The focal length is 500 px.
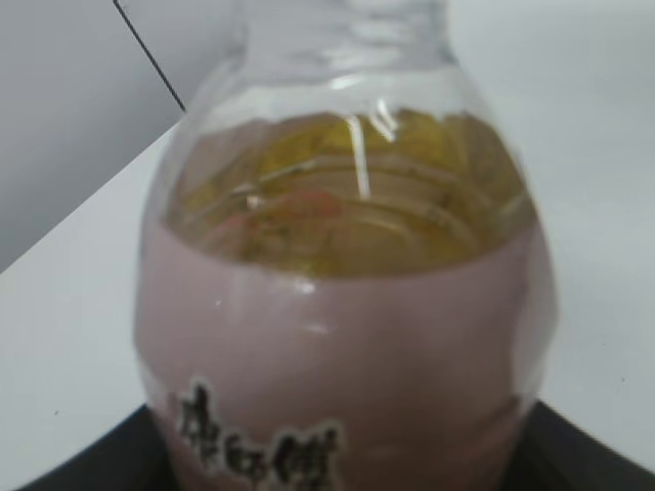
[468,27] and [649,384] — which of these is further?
[468,27]

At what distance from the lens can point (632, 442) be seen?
186 mm

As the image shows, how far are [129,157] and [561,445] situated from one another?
55.6cm

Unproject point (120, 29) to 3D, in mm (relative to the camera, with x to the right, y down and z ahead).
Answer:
(-209, -202, 514)

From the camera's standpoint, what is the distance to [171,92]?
0.58 m

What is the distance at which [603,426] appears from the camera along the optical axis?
192 millimetres

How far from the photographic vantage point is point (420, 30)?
1.435 ft

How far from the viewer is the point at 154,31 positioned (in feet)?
1.78

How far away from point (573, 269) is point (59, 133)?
47.1cm

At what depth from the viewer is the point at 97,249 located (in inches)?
15.01

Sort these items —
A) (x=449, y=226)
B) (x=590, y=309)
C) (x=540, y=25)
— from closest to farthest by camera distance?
(x=590, y=309) < (x=449, y=226) < (x=540, y=25)

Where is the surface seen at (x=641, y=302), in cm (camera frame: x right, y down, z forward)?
(13.6, 3.2, 22.1)

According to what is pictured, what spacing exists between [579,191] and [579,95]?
0.291 feet

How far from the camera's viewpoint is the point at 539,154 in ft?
0.99

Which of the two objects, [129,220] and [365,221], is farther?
[129,220]

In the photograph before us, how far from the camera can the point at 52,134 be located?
0.49 meters

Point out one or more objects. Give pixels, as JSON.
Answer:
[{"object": "bottle", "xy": [348, 306]}]

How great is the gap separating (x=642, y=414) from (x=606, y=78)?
0.23 m
